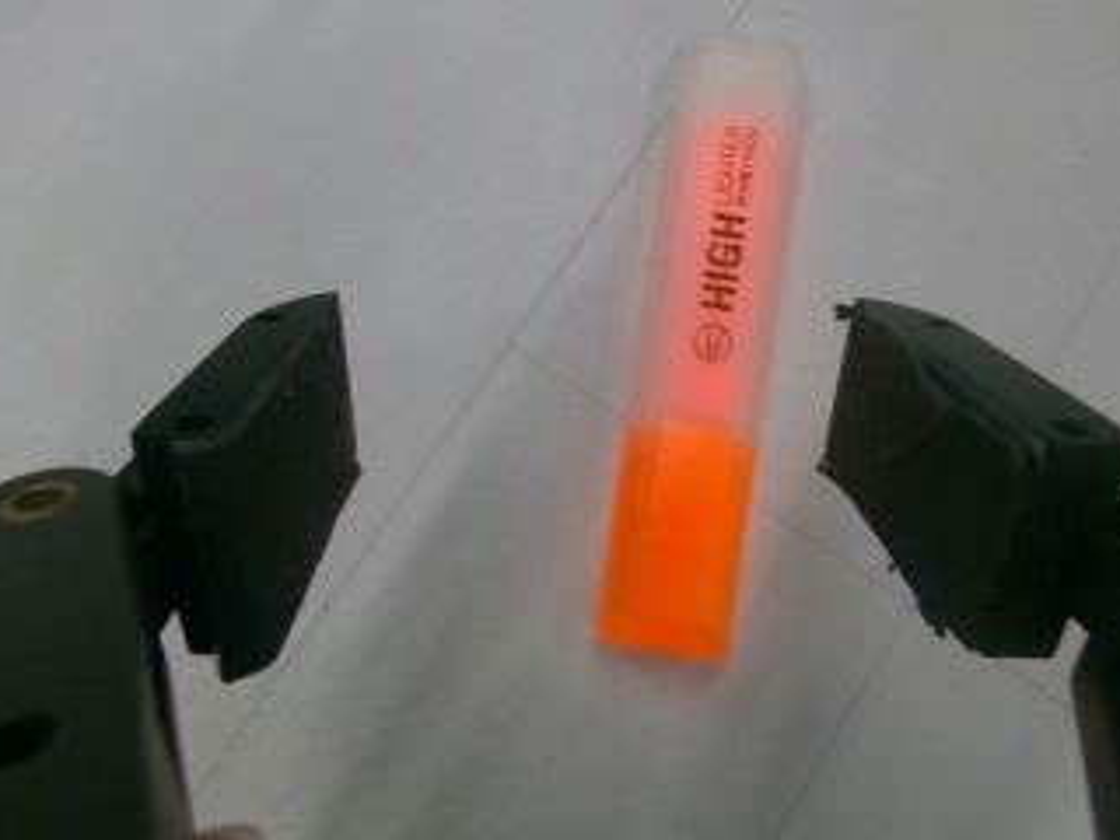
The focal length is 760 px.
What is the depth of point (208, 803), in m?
0.142
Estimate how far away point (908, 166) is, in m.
0.156
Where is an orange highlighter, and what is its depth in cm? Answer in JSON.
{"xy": [670, 600], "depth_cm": 13.2}
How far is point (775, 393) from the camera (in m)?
0.150
